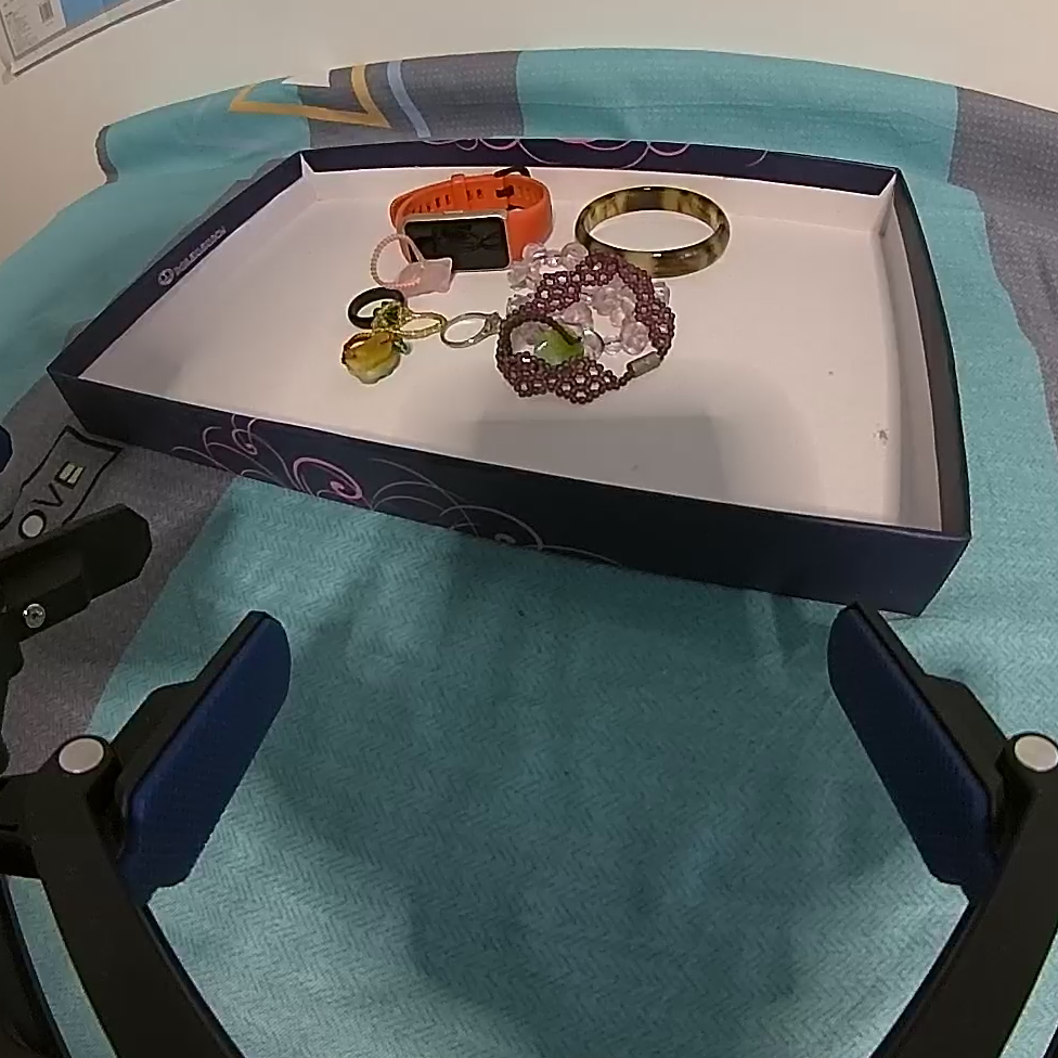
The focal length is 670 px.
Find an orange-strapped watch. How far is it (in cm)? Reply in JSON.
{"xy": [476, 221], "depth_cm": 24.0}
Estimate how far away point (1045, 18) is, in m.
0.233
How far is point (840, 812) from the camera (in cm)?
10.8
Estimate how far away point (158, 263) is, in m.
0.246
